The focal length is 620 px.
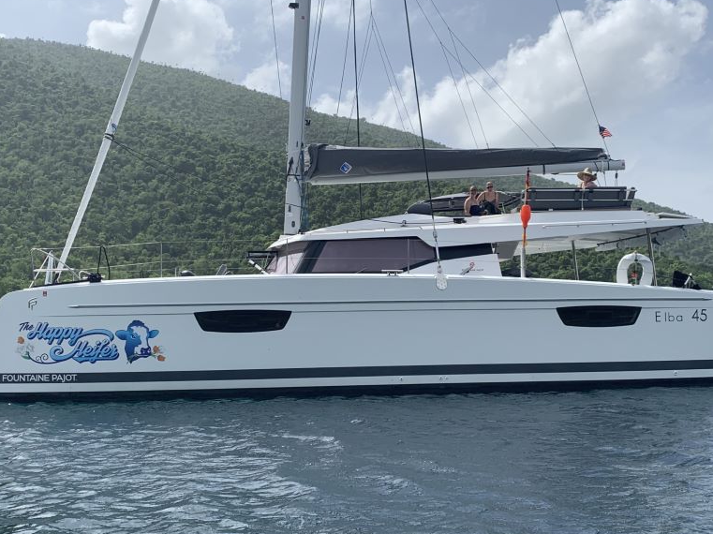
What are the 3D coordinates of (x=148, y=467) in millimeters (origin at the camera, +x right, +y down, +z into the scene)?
(-1623, 1561, 4861)

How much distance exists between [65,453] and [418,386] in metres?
3.75

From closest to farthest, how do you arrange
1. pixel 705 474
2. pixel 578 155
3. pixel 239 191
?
pixel 705 474
pixel 578 155
pixel 239 191

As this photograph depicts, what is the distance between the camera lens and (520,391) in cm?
737

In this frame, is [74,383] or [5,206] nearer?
[74,383]

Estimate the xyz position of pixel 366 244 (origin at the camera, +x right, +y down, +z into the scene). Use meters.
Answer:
(0.13, -0.28, 8.01)

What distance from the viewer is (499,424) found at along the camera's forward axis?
599 cm

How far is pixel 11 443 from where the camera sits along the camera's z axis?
5526 mm

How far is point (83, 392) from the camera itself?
7010mm

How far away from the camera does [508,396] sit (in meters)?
7.17

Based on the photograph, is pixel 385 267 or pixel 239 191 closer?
pixel 385 267

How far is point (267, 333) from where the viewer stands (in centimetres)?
703

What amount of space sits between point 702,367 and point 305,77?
6380 millimetres

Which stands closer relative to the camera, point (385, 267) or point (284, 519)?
point (284, 519)

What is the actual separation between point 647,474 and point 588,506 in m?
0.88

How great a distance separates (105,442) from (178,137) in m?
36.1

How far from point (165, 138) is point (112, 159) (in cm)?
497

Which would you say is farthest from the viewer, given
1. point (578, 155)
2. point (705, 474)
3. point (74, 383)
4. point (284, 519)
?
point (578, 155)

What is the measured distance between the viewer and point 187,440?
218 inches

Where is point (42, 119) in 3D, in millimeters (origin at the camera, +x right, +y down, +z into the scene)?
(-19298, -9074, 38297)

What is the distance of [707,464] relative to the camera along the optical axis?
492cm

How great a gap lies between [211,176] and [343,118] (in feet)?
88.4

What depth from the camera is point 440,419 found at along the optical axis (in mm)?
6187
